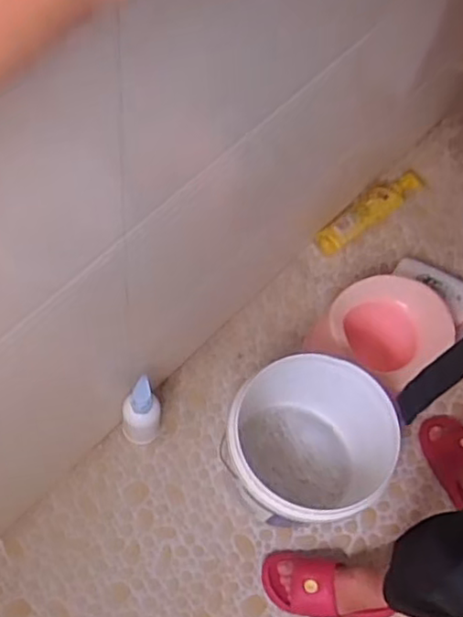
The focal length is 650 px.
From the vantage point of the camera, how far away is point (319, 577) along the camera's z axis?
106.2 cm

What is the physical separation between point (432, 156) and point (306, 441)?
81.8 centimetres

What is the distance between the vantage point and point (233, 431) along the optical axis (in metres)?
0.987

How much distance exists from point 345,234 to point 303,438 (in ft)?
1.541

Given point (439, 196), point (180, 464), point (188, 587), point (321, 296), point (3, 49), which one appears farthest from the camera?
point (439, 196)

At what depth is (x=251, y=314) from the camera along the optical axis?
1354mm

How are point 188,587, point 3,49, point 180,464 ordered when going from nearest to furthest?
point 3,49, point 188,587, point 180,464

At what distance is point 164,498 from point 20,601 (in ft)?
1.016

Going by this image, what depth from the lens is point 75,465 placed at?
1139 millimetres

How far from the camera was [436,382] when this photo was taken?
581 mm

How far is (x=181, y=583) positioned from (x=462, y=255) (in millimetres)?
917

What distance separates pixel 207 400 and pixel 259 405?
101mm

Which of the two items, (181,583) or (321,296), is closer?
(181,583)

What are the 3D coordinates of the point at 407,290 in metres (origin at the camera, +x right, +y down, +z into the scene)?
(0.318, -0.024, 1.250)

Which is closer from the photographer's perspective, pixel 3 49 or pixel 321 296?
pixel 3 49

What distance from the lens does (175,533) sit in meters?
1.119

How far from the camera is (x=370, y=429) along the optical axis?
3.835 feet

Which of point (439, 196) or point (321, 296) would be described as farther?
point (439, 196)

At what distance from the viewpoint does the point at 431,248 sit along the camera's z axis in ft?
4.969

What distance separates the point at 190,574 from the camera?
1.083 metres

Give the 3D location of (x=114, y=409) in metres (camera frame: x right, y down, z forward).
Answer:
(-0.217, 0.188, 1.181)

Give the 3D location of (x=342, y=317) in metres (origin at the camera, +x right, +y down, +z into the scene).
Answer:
(0.197, 0.023, 1.212)
